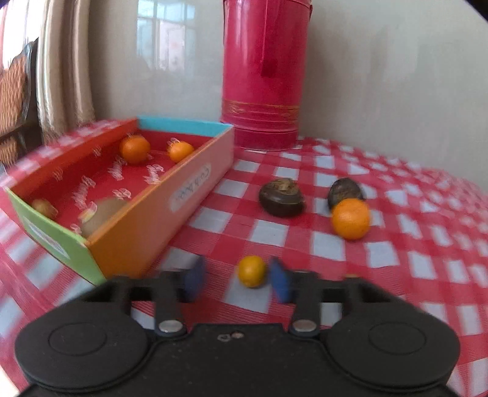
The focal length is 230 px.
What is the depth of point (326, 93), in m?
0.40
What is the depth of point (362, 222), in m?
0.18
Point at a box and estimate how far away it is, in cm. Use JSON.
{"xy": [163, 191], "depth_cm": 15.7}
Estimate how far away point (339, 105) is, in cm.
40.8
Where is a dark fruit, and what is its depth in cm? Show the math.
Position in the image: (280, 197)
Opposite edges: (263, 207), (300, 191)
Size in the image = √((300 - 263)² + (207 - 191)²) = 40 px
Real size ≈ 4.0 cm
Distance from the camera = focal length · real size / size in the image = 230 · 4.0 / 40 = 23.0 cm
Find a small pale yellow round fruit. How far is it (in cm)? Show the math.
Position in the image: (251, 267)
Opposite edges: (252, 255), (252, 287)
Size in the image = 287 - 255 = 32 px
Real size ≈ 2.2 cm
Distance from the camera = focal length · real size / size in the image = 230 · 2.2 / 32 = 15.8 cm
